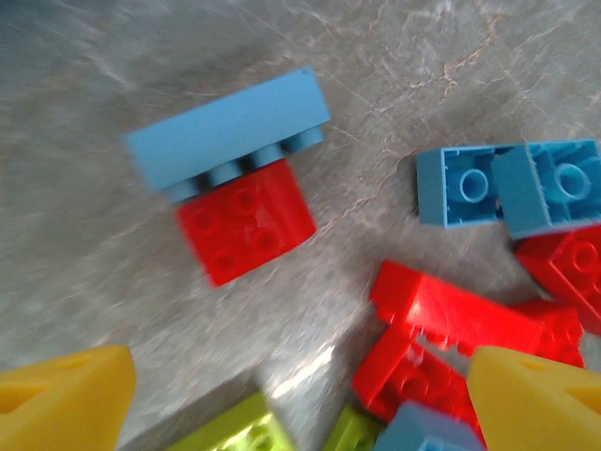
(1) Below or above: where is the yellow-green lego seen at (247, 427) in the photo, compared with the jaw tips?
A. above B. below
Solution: B
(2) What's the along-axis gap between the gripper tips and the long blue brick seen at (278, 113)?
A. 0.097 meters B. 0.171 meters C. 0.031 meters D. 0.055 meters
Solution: D
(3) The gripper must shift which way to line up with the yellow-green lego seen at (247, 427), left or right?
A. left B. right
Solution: A
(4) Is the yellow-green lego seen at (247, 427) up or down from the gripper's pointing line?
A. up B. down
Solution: B
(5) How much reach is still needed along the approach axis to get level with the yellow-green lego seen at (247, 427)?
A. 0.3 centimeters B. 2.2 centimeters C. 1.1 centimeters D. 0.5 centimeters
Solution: B
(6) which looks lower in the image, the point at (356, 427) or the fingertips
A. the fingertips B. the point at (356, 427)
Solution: B
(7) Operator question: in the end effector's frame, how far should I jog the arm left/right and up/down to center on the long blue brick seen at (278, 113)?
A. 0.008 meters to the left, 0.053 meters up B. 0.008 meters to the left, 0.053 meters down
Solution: A
